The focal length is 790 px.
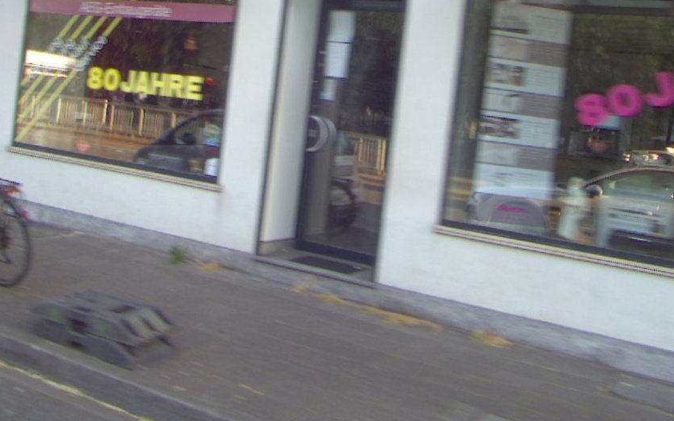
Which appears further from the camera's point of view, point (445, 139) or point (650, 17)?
point (650, 17)

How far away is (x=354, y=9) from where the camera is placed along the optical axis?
6.97 meters

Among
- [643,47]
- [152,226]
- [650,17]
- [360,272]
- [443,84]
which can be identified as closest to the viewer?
[443,84]

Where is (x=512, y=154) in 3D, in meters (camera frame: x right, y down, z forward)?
(1.32, -0.41, 6.10)

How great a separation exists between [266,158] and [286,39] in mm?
994

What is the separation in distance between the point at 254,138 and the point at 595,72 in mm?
6007

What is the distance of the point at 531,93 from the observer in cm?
609

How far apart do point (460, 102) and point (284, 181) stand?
71.2 inches

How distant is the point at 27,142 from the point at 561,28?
18.1ft

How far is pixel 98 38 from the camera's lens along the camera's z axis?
8503mm

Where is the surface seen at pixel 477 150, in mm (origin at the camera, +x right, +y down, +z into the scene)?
(1139, -487, 6559)

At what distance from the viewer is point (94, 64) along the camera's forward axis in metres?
8.57

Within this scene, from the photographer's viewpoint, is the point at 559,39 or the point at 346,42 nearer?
the point at 559,39

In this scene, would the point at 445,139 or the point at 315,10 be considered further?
the point at 315,10

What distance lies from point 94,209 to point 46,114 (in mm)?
1291

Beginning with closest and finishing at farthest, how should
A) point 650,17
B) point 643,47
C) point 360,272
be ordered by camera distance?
point 360,272
point 650,17
point 643,47

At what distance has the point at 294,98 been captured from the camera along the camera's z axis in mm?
6930

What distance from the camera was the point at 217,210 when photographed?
696 cm

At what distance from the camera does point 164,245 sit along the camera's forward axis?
7.19m

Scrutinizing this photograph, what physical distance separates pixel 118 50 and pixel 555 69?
5074 millimetres

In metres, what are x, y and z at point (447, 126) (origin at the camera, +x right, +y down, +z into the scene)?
(0.82, -0.61, 6.02)

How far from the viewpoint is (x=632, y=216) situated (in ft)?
23.0

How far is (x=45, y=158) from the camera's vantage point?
7833 mm
